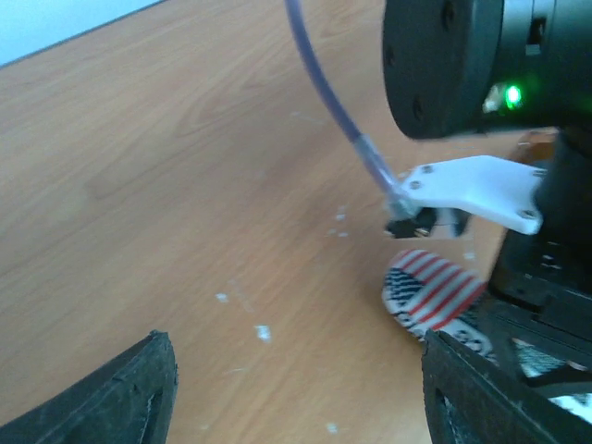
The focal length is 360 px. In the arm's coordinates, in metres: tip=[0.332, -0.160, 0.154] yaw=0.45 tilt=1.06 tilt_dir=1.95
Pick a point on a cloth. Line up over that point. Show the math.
Cloth: pixel (430, 293)
Going straight down, the gripper lands at: (268, 424)
Gap right in the picture: about 0.097 m
Gap up in the picture: about 0.070 m
Picture right, in the arm's axes = (cos(yaw), sin(yaw)) = (cos(0.45), sin(0.45)) = (0.900, 0.435)
Picture up, in the arm's axes = (-sin(yaw), cos(yaw)) = (-0.435, 0.900)
Move = gap right * picture right + gap up * picture up = 0.097 * (0.900, 0.435) + 0.070 * (-0.435, 0.900) = (0.057, 0.105) m
Goal = tip + move = (0.332, -0.160) + (0.057, 0.105) = (0.389, -0.055) m
Distance to move = sqrt(0.057^2 + 0.105^2) = 0.119 m
Lined up before the move (within 0.02 m)? 0.119 >= 0.02, so no
